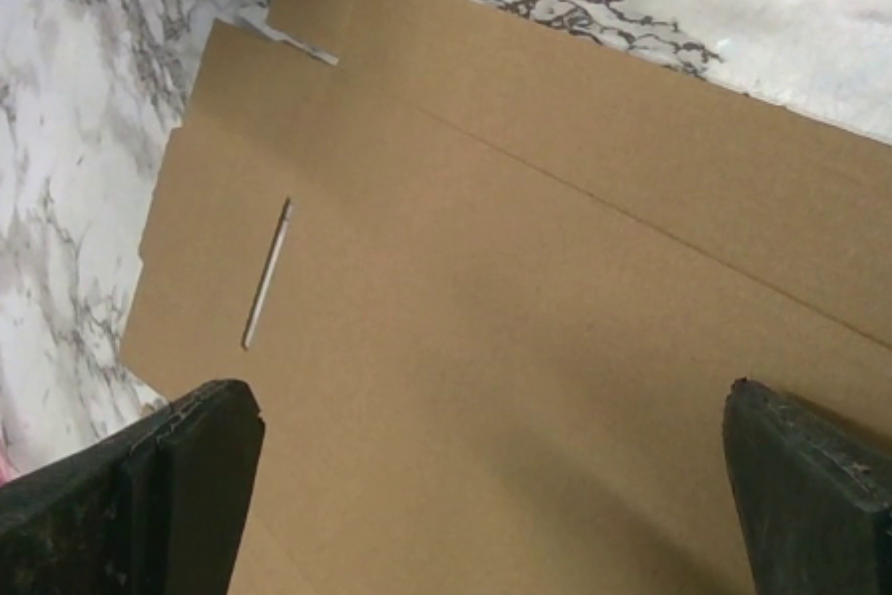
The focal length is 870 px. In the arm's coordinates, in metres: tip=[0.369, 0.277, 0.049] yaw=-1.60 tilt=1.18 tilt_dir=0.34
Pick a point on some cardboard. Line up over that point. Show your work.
Cardboard: at (592, 239)
Where the gripper would land: (605, 403)
Gap right in the image ≈ -0.002 m
Gap up in the image ≈ 0.034 m
Image right, in the arm's axes = (cos(yaw), sin(yaw)) = (cos(-1.60), sin(-1.60)) = (-0.029, -1.000)
Image up, in the arm's axes = (-sin(yaw), cos(yaw)) = (1.000, -0.029)
Move = gap right × image right + gap up × image up = -0.002 × (-0.029, -1.000) + 0.034 × (1.000, -0.029) = (0.034, 0.001) m
New position = tip + move = (0.369, 0.277) + (0.034, 0.001) = (0.403, 0.278) m
Length of the move = √(0.034² + 0.001²) = 0.034 m
Lined up already (within 0.02 m)? 0.034 ≥ 0.02, so no
